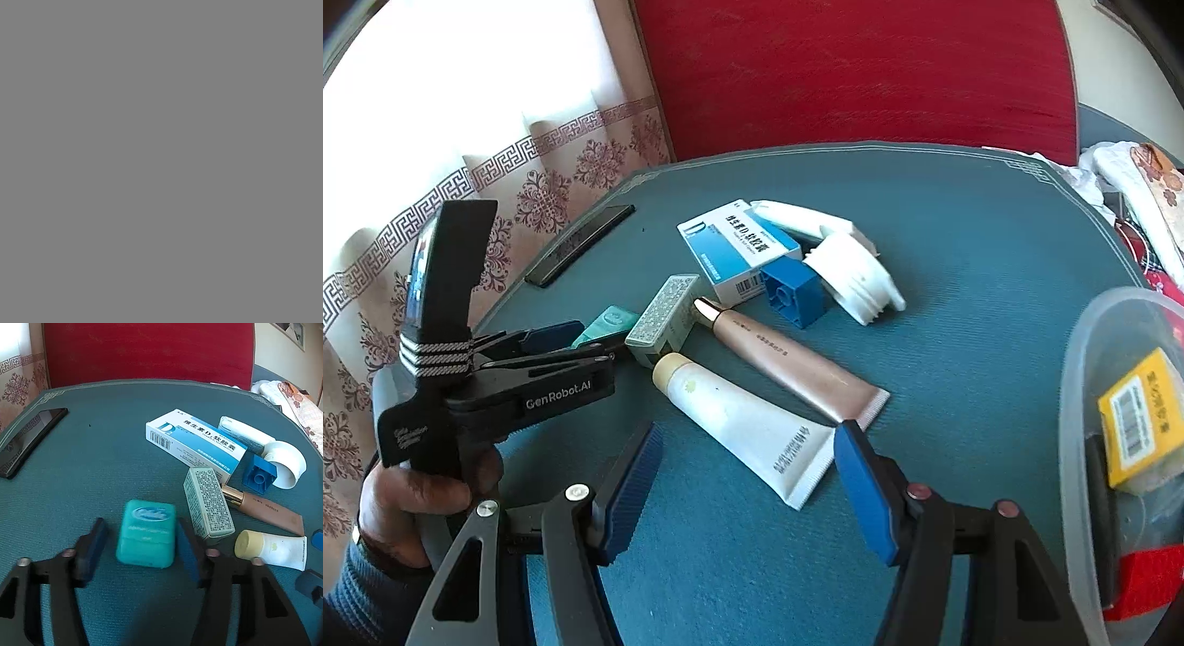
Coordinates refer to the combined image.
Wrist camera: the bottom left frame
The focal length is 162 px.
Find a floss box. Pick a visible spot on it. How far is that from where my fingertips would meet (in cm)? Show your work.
Where the fingertips would meet: at (138, 523), depth ≈ 13.1 cm
Floss box: at (146, 533), depth ≈ 10.5 cm
Forward = object depth - fingertip depth = 10.5 - 13.1 = -2.6 cm
Right of the fingertips ≈ 0.6 cm
Down from the fingertips ≈ 0.0 cm
Straight-line distance = √(forward² + right² + down²) = √((-2.6)² + 0.6² + 0.0²) = 2.7 cm
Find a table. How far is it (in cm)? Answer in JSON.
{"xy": [89, 468], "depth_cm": 16.8}
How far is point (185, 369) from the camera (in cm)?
93.1
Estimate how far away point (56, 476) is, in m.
0.16
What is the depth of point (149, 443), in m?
0.19
